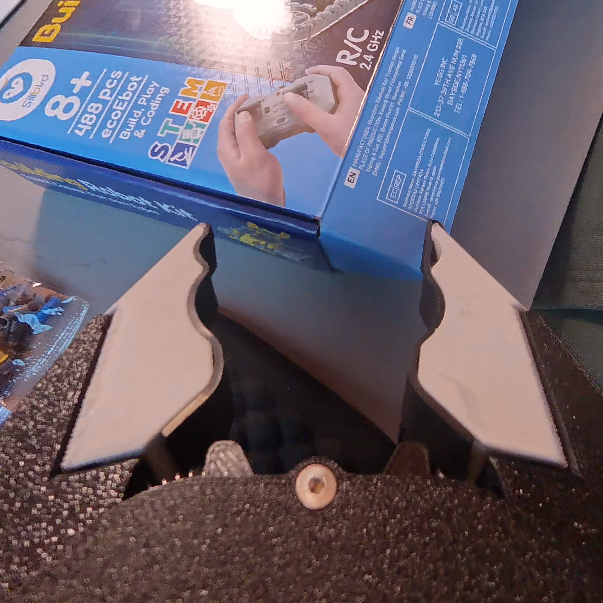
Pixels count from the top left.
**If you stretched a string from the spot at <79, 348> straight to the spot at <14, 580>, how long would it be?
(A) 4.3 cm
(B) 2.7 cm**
A

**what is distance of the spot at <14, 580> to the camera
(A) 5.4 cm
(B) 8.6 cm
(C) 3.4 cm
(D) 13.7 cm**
A

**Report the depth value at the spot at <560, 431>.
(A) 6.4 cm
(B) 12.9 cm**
A

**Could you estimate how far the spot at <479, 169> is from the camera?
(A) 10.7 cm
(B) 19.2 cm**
B

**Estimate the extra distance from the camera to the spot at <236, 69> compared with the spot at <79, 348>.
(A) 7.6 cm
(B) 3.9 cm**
A

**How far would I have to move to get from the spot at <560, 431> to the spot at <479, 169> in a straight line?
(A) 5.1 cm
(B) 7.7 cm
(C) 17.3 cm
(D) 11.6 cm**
C

